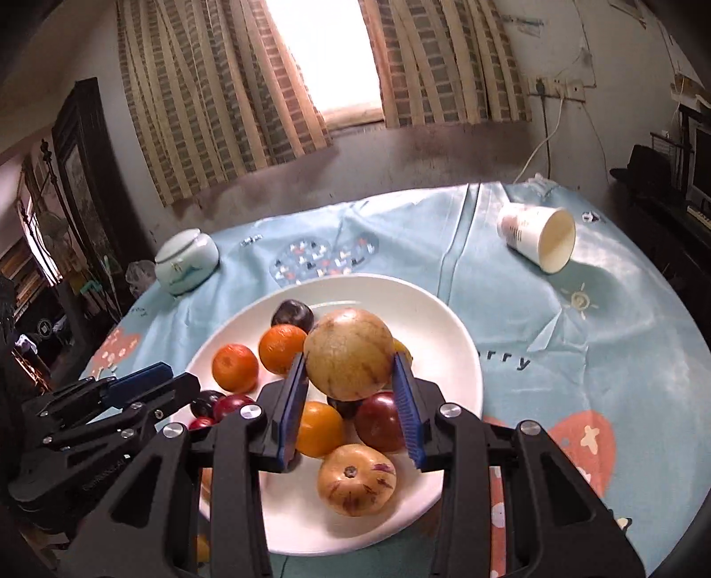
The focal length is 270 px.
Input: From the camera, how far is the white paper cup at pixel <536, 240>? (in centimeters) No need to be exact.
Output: 23 centimeters
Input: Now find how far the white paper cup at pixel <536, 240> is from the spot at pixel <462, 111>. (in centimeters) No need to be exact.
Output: 59 centimeters
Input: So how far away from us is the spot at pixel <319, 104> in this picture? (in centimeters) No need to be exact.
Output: 79 centimeters
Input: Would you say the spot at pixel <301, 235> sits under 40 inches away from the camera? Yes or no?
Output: yes
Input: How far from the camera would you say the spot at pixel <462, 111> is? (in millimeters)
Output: 593 millimeters
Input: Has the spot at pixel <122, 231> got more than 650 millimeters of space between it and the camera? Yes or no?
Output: yes
